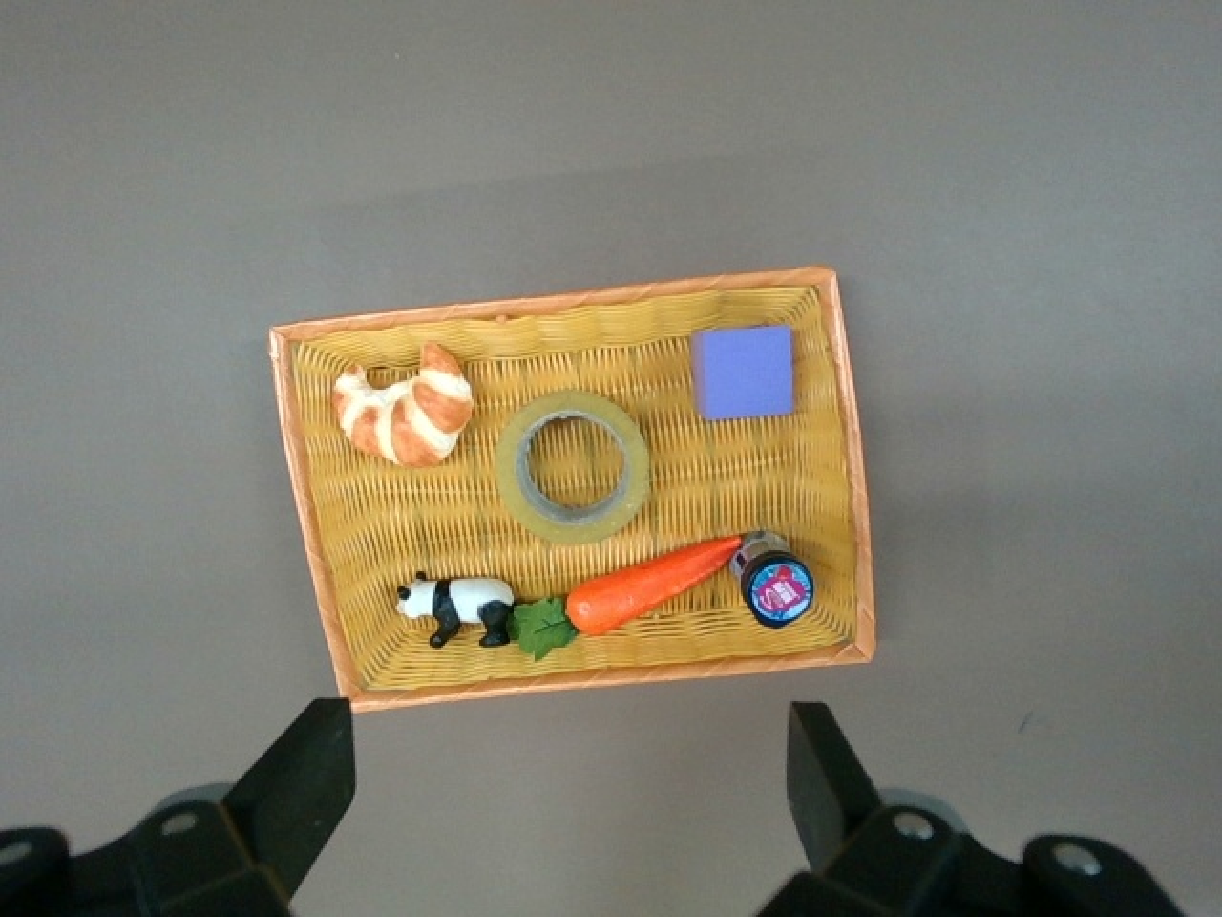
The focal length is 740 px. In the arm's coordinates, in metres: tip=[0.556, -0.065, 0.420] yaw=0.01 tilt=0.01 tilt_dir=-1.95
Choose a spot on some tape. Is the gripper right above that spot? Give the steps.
Tape: pixel (558, 524)
Where the gripper would land: (605, 502)
Error right in the picture: about -0.033 m
Error up in the picture: about -0.014 m
Picture right, in the arm's axes = (cos(yaw), sin(yaw)) = (cos(0.01), sin(0.01)) = (1.000, 0.010)
Picture up, in the arm's axes = (-sin(yaw), cos(yaw)) = (-0.010, 1.000)
Move = error right * picture right + error up * picture up = -0.033 * (1.000, 0.010) + (-0.014) * (-0.010, 1.000) = (-0.033, -0.014) m
New position = tip + move = (0.556, -0.065) + (-0.033, -0.014) = (0.523, -0.079) m
Distance to move = sqrt((-0.033)^2 + (-0.014)^2) = 0.036 m
Lined up (within 0.02 m)? 0.036 >= 0.02, so no
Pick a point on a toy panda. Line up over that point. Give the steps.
Toy panda: pixel (455, 602)
Where the gripper would land: (605, 502)
Error right in the picture: about -0.115 m
Error up in the picture: about -0.075 m
Picture right, in the arm's axes = (cos(yaw), sin(yaw)) = (cos(0.01), sin(0.01)) = (1.000, 0.010)
Picture up, in the arm's axes = (-sin(yaw), cos(yaw)) = (-0.010, 1.000)
Move = error right * picture right + error up * picture up = -0.115 * (1.000, 0.010) + (-0.075) * (-0.010, 1.000) = (-0.114, -0.076) m
New position = tip + move = (0.556, -0.065) + (-0.114, -0.076) = (0.442, -0.141) m
Distance to move = sqrt((-0.114)^2 + (-0.076)^2) = 0.137 m
Lined up already (within 0.02 m)? 0.137 >= 0.02, so no
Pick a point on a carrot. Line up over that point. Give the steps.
Carrot: pixel (625, 593)
Where the gripper would land: (605, 502)
Error right in the picture: about 0.014 m
Error up in the picture: about -0.070 m
Picture right, in the arm's axes = (cos(yaw), sin(yaw)) = (cos(0.01), sin(0.01)) = (1.000, 0.010)
Picture up, in the arm's axes = (-sin(yaw), cos(yaw)) = (-0.010, 1.000)
Move = error right * picture right + error up * picture up = 0.014 * (1.000, 0.010) + (-0.070) * (-0.010, 1.000) = (0.015, -0.070) m
New position = tip + move = (0.556, -0.065) + (0.015, -0.070) = (0.571, -0.135) m
Distance to move = sqrt(0.015^2 + (-0.070)^2) = 0.072 m
Lined up already (within 0.02 m)? 0.072 >= 0.02, so no
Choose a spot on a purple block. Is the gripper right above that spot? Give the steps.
Purple block: pixel (739, 363)
Where the gripper would land: (605, 502)
Error right in the picture: about 0.094 m
Error up in the picture: about 0.098 m
Picture right, in the arm's axes = (cos(yaw), sin(yaw)) = (cos(0.01), sin(0.01)) = (1.000, 0.010)
Picture up, in the arm's axes = (-sin(yaw), cos(yaw)) = (-0.010, 1.000)
Move = error right * picture right + error up * picture up = 0.094 * (1.000, 0.010) + 0.098 * (-0.010, 1.000) = (0.093, 0.099) m
New position = tip + move = (0.556, -0.065) + (0.093, 0.099) = (0.649, 0.034) m
Distance to move = sqrt(0.093^2 + 0.099^2) = 0.136 m
Lined up (within 0.02 m)? 0.136 >= 0.02, so no
